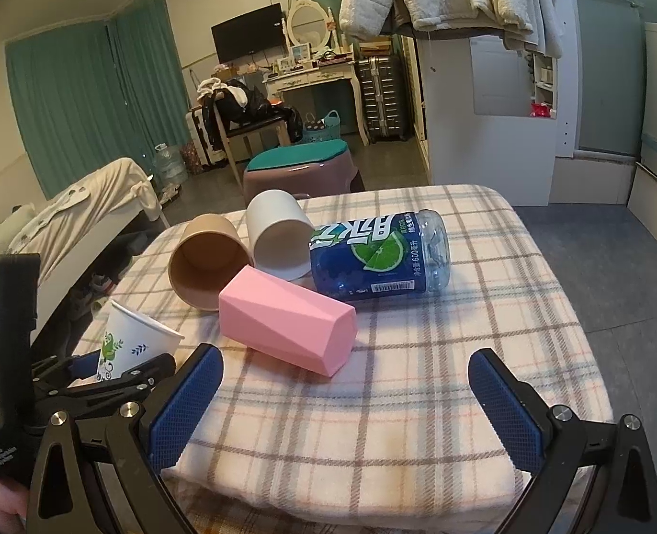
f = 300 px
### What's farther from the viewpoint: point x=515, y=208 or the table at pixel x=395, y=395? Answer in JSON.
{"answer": "point x=515, y=208"}

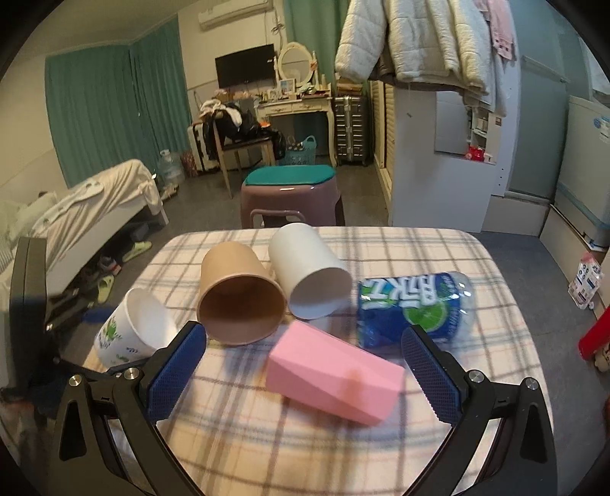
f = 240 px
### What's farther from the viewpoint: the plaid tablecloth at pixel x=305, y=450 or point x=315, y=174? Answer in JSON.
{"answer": "point x=315, y=174"}

